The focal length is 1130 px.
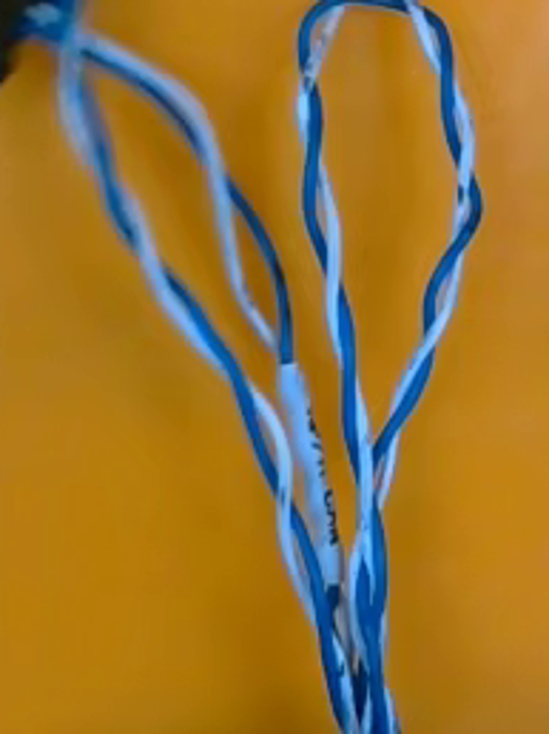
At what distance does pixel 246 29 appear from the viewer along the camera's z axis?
104 mm

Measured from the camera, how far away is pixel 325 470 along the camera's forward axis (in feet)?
0.370

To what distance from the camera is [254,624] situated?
0.377ft

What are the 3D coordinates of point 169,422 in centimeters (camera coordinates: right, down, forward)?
(-1.0, 0.5, 11.1)

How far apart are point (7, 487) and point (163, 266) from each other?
26mm

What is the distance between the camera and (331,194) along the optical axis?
0.355 feet

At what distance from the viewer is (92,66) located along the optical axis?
0.341 feet

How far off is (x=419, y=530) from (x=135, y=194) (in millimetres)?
44

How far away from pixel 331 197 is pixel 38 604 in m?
0.049

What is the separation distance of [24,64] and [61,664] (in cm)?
5.8

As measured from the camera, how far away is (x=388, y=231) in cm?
10.9

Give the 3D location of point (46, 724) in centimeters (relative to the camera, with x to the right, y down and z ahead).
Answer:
(-2.2, 3.5, 11.5)

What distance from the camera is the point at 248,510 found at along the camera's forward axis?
0.113 m

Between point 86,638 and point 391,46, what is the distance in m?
0.065

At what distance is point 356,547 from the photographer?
0.372ft

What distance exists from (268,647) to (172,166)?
4.9 centimetres

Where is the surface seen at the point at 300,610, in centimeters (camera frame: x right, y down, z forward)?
(0.3, 2.4, 11.5)

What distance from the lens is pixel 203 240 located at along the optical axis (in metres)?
0.108
